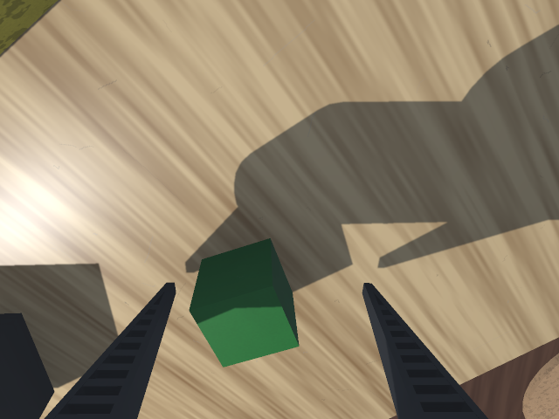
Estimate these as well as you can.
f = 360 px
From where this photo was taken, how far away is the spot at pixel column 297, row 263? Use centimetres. I'd estimate 15.0cm.
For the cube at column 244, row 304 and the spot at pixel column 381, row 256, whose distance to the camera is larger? It would be the spot at pixel column 381, row 256.
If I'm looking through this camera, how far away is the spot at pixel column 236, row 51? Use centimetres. About 11.2cm.
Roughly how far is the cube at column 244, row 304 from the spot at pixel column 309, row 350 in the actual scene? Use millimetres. It's about 70mm.
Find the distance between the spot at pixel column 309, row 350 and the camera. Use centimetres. I'd say 17.4cm.
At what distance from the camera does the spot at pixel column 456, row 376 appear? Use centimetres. Depth: 18.8cm.
